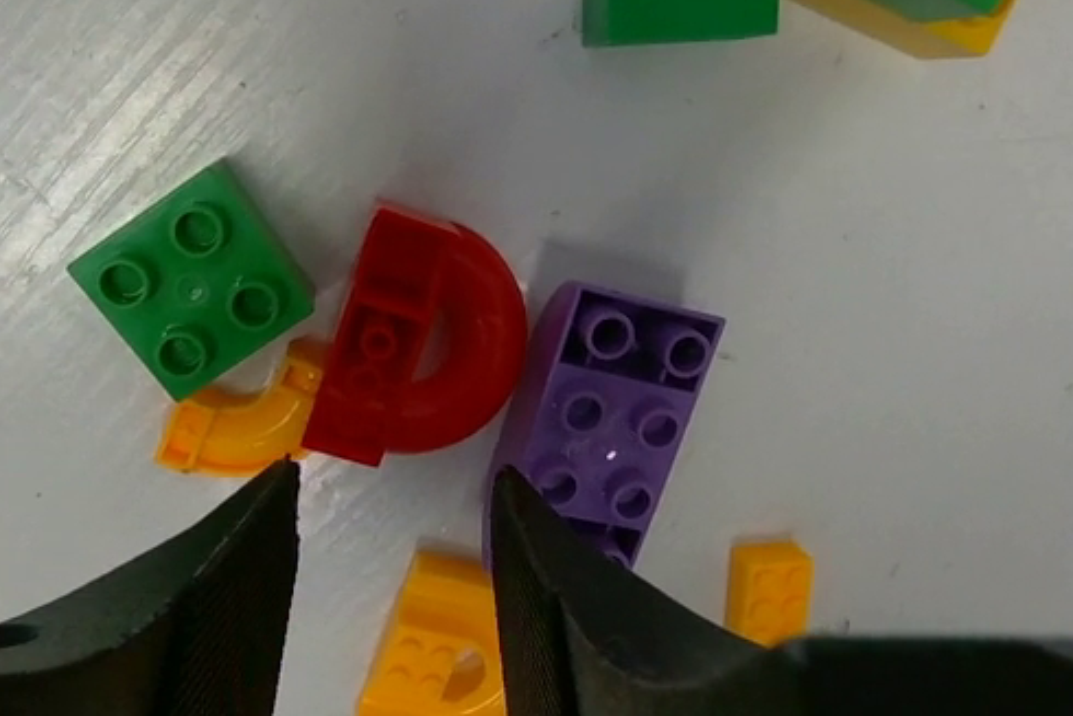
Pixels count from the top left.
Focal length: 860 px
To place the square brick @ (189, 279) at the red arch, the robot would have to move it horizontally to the right in the image.
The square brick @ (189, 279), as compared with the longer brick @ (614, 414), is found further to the left in the image.
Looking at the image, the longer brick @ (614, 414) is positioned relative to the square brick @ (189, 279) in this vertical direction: down.
